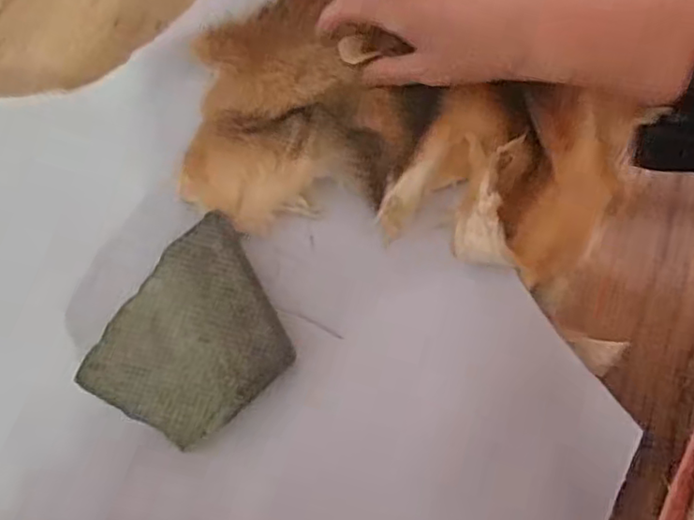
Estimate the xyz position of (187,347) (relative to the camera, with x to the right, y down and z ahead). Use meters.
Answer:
(-0.097, 0.052, 0.397)

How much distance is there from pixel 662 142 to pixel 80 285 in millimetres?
408

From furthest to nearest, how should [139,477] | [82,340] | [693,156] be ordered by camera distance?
1. [82,340]
2. [139,477]
3. [693,156]

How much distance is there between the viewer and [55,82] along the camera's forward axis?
48.9cm

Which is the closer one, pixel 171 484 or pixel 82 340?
pixel 171 484

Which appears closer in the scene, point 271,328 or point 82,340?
point 271,328

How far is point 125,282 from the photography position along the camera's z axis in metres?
0.446

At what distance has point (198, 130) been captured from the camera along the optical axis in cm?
43.9

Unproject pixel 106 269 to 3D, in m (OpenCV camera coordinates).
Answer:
(-0.167, 0.004, 0.451)

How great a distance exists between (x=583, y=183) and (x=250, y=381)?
248 millimetres

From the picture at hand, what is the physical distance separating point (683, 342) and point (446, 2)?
0.280m

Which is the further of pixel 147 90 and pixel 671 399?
pixel 147 90

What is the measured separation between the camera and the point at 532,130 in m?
0.408

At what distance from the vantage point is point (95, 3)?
1.660 feet

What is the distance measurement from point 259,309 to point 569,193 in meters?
0.216

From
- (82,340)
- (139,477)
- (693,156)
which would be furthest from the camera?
(82,340)

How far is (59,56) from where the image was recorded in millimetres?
495

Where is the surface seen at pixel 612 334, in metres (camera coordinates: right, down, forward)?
(0.181, 0.051, 0.401)

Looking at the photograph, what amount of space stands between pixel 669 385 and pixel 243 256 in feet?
0.977

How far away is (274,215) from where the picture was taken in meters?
0.432

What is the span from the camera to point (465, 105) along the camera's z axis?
0.429 metres

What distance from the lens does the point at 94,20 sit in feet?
1.652

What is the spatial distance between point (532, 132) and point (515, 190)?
0.045 meters
